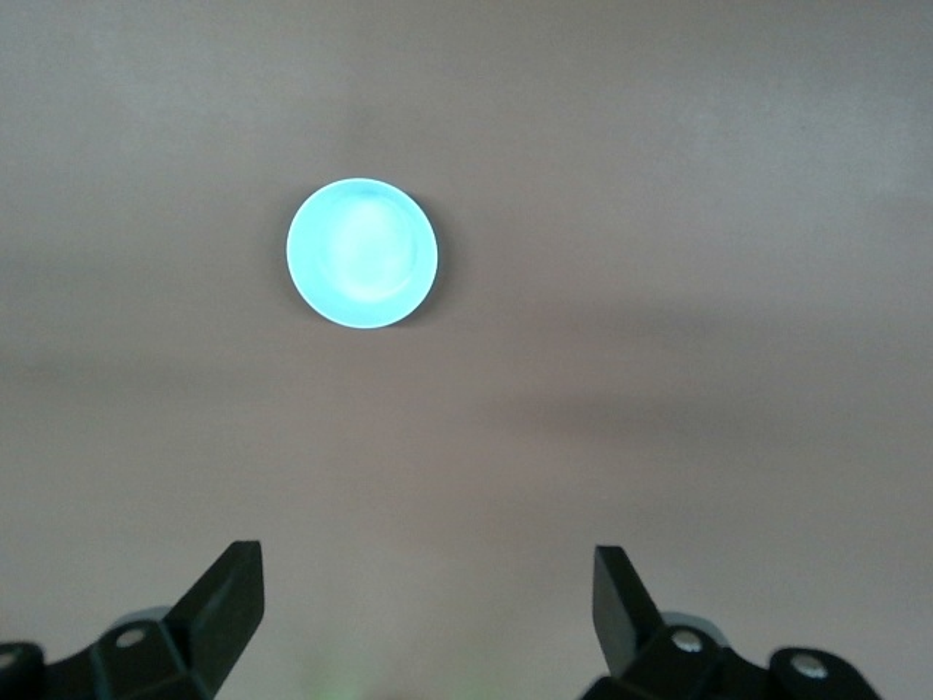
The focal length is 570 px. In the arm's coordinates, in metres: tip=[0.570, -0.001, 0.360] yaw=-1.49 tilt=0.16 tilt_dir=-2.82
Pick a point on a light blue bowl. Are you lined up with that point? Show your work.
Light blue bowl: pixel (362, 253)
Where the gripper would land: (438, 311)
Offset right in the picture ≈ -0.065 m
Offset up in the picture ≈ 0.054 m
Picture right, in the arm's axes = (cos(yaw), sin(yaw)) = (cos(-1.49), sin(-1.49)) = (0.081, -0.997)
Picture up, in the arm's axes = (-sin(yaw), cos(yaw)) = (0.997, 0.081)
Move = offset right · picture right + offset up · picture up = -0.065 · (0.081, -0.997) + 0.054 · (0.997, 0.081) = (0.049, 0.069) m
Target = tip + move = (0.570, -0.001) + (0.049, 0.069) = (0.619, 0.068) m
Length of the move = √(0.049² + 0.069²) = 0.085 m
Lined up (within 0.02 m)? 0.085 ≥ 0.02, so no
